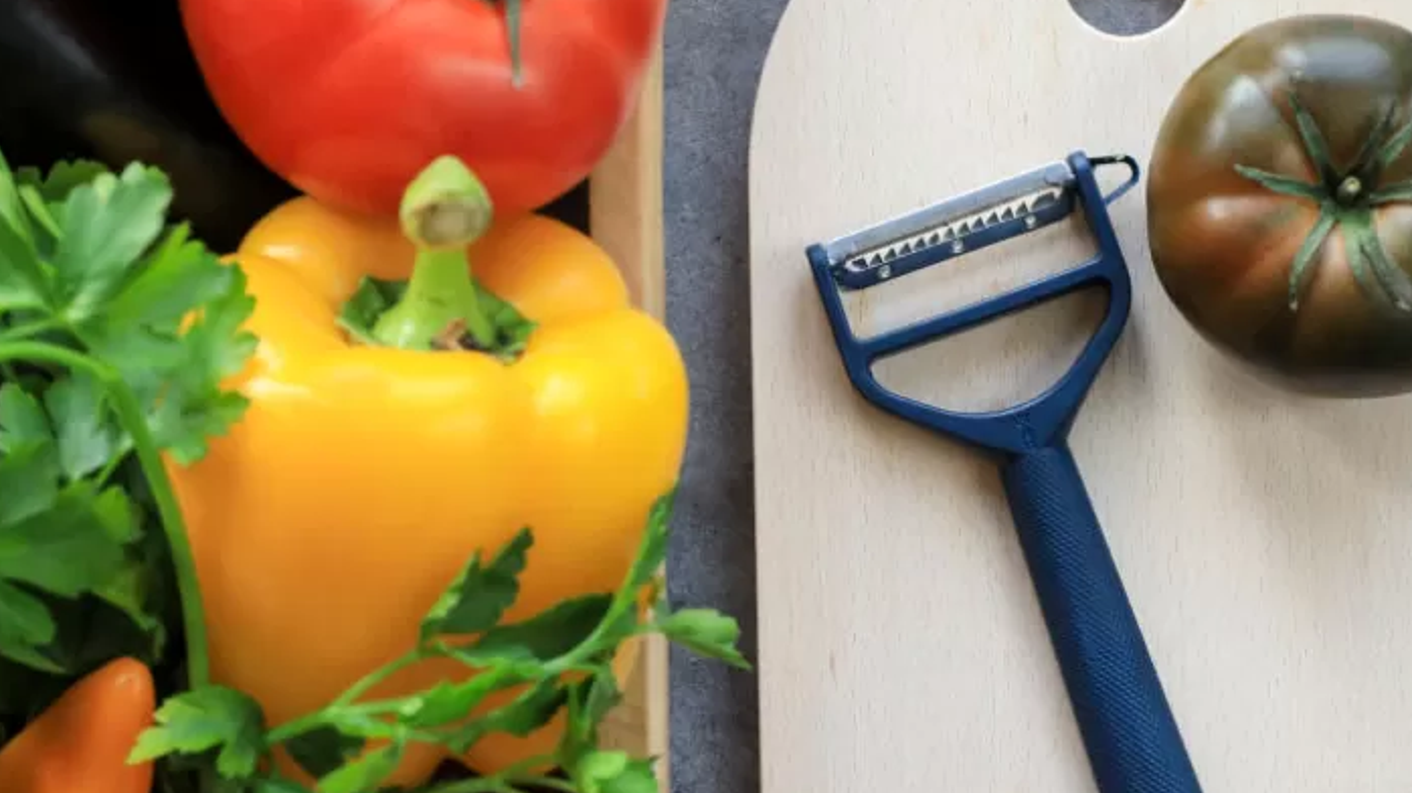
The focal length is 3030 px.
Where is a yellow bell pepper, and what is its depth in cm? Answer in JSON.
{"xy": [421, 444], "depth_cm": 52.0}
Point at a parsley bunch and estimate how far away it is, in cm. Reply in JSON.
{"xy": [27, 427], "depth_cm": 50.4}
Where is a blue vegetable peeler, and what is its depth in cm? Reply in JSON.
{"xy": [1050, 492], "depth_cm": 70.1}
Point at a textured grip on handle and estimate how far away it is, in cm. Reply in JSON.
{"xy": [1113, 682], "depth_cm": 70.3}
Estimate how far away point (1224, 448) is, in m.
0.717
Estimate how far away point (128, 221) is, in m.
0.487
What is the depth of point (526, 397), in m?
0.529
